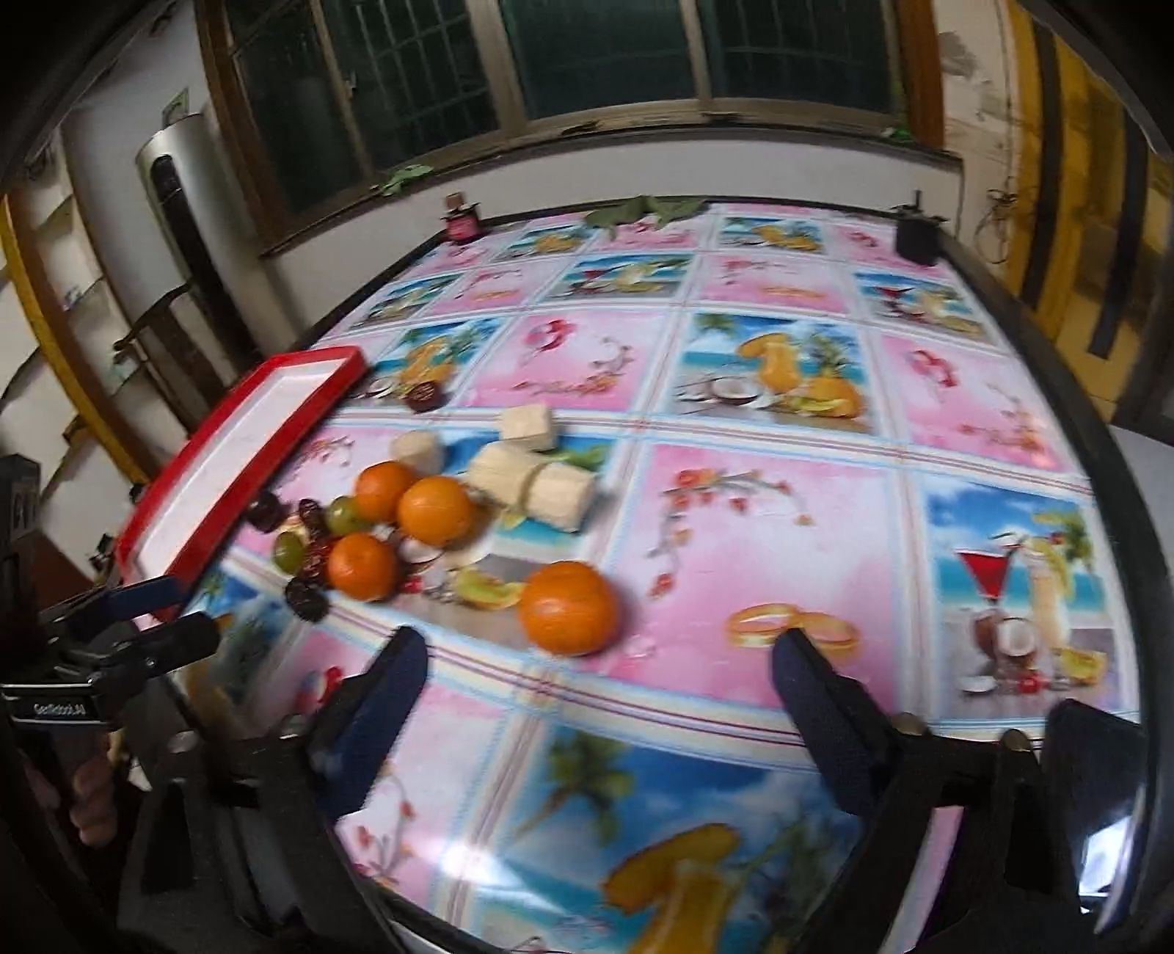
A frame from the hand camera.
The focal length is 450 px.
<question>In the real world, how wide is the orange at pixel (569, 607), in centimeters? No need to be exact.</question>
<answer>About 4 centimeters across.</answer>
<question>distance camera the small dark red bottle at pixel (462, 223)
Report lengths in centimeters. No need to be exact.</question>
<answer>Approximately 60 centimeters.</answer>
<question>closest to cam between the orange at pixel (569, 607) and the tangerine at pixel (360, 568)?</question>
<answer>The orange is in front.</answer>
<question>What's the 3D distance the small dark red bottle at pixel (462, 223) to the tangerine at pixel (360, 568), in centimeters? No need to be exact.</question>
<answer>Just about 64 centimeters.</answer>
